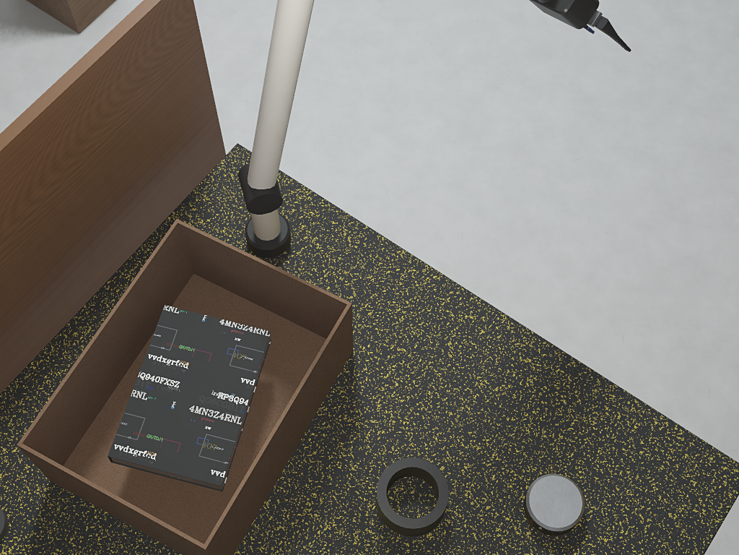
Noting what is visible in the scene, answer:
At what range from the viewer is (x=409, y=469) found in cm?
155.9

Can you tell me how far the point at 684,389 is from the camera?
7.683 ft

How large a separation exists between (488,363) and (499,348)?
0.032 metres

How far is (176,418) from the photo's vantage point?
1.524 meters

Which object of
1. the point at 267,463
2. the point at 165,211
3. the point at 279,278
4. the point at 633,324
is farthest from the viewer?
the point at 633,324

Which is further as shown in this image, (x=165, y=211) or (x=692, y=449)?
(x=165, y=211)

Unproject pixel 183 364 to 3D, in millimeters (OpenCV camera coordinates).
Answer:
(-274, 128, 1562)

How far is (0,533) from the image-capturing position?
153.2cm

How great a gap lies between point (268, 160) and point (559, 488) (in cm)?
63.7

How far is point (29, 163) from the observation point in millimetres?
1473

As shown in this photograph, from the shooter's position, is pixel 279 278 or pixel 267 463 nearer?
pixel 267 463

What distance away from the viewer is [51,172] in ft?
5.017

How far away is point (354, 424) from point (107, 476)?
37.9 centimetres

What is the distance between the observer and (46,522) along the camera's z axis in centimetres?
155.9

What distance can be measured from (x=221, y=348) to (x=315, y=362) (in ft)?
0.545

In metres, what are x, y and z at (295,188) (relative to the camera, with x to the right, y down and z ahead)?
(-0.127, -0.153, 1.821)

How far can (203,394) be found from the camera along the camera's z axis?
5.060 ft
